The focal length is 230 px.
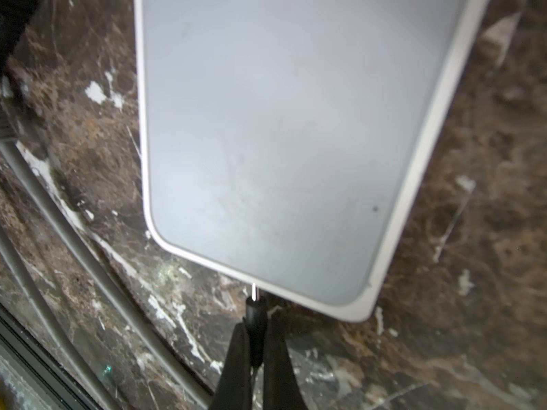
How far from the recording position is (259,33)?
0.061 meters

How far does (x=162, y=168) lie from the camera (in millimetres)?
80

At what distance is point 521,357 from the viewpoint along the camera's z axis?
71mm

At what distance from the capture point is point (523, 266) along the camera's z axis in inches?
2.55

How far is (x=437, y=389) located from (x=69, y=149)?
6.96 inches

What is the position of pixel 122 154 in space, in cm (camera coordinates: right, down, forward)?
(-6.6, -2.0, 9.5)

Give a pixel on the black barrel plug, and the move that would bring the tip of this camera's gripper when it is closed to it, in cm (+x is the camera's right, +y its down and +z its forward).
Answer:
(255, 314), offset (0.0, -1.1, -0.9)

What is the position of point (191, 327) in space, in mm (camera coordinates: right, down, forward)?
(-41, 58, 113)

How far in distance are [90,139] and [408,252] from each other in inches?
5.22

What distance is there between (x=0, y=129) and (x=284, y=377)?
0.153m

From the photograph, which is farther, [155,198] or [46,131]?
[46,131]

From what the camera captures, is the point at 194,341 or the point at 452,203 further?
the point at 194,341

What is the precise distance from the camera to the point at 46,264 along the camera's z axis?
0.143m

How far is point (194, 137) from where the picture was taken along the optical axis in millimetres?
72

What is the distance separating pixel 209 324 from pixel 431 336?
0.288 feet

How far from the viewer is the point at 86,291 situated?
5.33 inches

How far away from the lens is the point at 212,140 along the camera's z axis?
7.0 centimetres

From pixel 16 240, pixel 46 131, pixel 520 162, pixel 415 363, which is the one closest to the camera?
pixel 520 162
